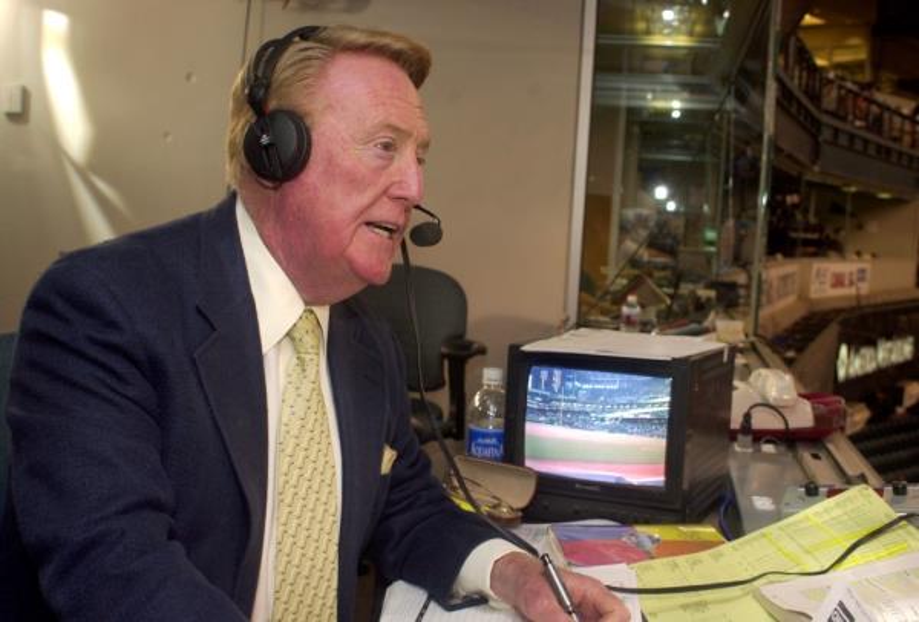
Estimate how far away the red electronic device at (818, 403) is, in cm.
179.7
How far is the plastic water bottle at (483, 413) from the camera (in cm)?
159.0
